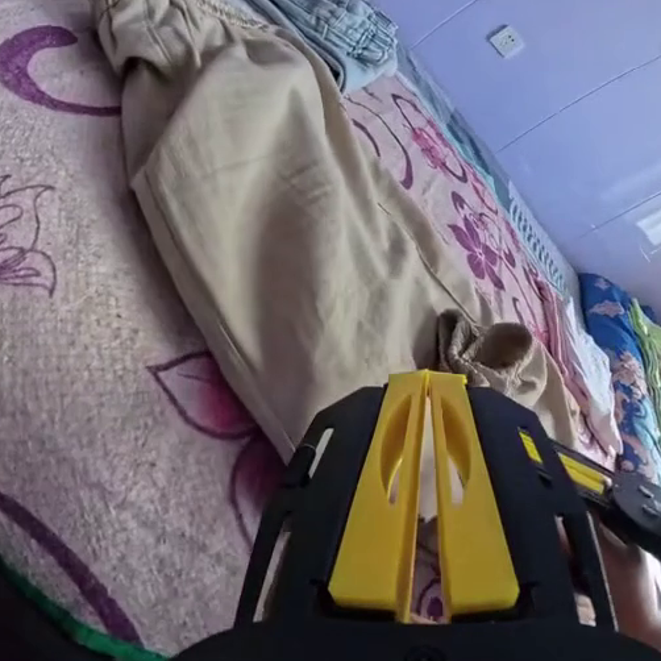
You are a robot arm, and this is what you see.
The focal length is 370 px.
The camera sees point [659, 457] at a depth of 0.84m.
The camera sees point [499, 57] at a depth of 1.35m.
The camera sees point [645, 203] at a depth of 1.43m.
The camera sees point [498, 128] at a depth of 1.56m.
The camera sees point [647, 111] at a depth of 1.17m.
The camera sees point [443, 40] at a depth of 1.40m.
